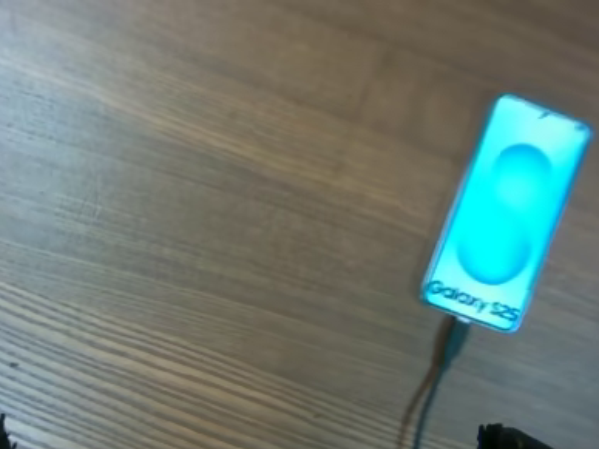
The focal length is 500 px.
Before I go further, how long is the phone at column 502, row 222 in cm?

It's 14.6 cm long.

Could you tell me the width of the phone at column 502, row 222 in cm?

I'd put it at 6.9 cm.

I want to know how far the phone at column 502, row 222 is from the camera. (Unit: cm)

About 32.8 cm from the camera.

